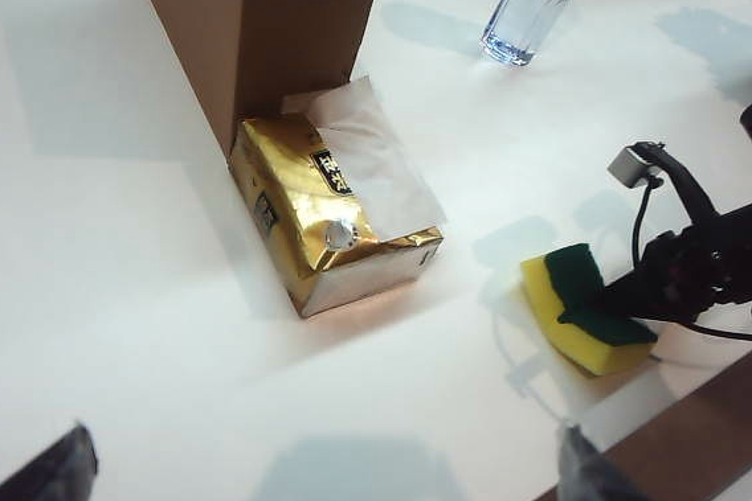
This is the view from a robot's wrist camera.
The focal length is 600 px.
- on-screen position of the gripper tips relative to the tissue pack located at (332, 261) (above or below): Below.
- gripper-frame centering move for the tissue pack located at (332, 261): 2 cm to the left and 13 cm down.
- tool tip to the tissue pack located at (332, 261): 28 cm.
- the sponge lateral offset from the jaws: 16 cm to the right.
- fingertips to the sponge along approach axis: 27 cm.
